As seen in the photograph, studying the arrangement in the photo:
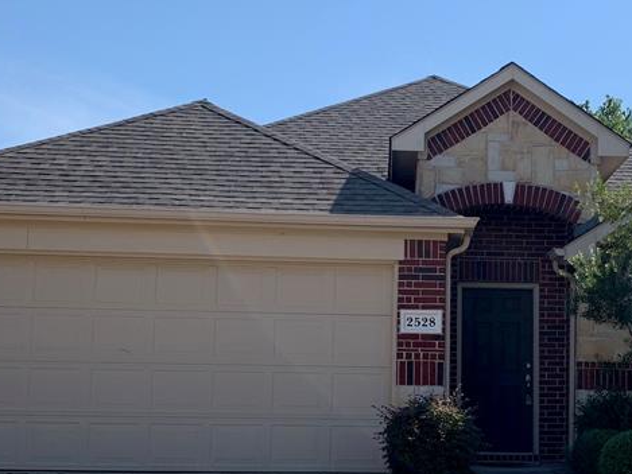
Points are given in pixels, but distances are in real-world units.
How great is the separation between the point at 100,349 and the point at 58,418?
84 cm

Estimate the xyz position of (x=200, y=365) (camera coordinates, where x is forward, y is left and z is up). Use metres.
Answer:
(10.68, 1.23, -1.39)

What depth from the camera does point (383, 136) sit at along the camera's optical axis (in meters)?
15.2

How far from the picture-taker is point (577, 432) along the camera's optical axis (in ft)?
36.8

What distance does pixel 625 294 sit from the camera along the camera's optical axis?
992 centimetres

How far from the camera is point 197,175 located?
11.5 m

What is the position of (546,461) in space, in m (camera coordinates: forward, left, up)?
(12.33, -3.00, -2.93)

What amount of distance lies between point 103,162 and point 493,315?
524 cm

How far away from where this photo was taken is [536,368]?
12.6m

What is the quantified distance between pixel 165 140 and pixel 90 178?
4.43 feet

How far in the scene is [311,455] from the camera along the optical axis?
34.2ft

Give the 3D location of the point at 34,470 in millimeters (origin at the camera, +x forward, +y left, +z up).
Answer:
(10601, 2946, -2478)

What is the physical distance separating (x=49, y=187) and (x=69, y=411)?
7.97 feet

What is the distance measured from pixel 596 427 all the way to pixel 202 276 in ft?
15.6

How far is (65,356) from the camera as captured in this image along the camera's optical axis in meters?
10.8

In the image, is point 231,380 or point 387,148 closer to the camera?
point 231,380

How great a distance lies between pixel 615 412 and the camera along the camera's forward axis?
35.3ft

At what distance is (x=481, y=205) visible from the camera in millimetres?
12417

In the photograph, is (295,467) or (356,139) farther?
(356,139)

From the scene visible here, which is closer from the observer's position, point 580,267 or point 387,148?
point 580,267

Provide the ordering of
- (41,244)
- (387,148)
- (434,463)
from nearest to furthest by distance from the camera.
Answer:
(434,463) < (41,244) < (387,148)

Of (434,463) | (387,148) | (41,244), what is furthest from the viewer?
(387,148)

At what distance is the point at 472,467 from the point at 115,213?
5.05 meters
